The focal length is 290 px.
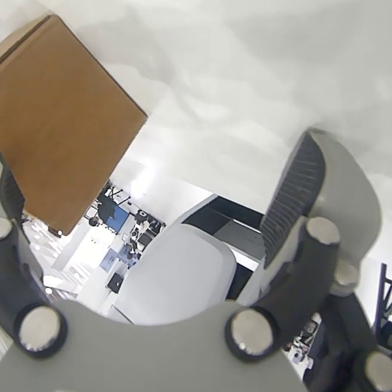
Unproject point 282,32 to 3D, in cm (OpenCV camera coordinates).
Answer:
(2.2, -3.9, 6.7)

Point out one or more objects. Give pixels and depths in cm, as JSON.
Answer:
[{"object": "carton", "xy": [37, 114], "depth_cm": 11.2}]

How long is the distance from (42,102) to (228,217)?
0.67m

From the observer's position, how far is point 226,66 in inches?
3.44

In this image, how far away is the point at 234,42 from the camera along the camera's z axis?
77 mm

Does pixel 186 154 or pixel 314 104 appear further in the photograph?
pixel 186 154

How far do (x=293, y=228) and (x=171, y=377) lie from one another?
0.151 feet

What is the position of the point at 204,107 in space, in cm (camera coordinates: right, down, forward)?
(0.5, -3.6, 11.5)

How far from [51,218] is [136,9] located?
0.10 metres

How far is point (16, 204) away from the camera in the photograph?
3.80 inches

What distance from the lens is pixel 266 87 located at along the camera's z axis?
0.09 m

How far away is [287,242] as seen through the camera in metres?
0.08

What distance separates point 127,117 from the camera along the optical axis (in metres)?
0.15

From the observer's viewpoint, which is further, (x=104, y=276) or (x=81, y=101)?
(x=104, y=276)

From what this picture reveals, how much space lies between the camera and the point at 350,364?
3.16 inches

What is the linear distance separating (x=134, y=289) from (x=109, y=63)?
1.602 ft

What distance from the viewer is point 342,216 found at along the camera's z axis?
0.09 meters

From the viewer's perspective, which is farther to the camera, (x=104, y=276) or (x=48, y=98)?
(x=104, y=276)
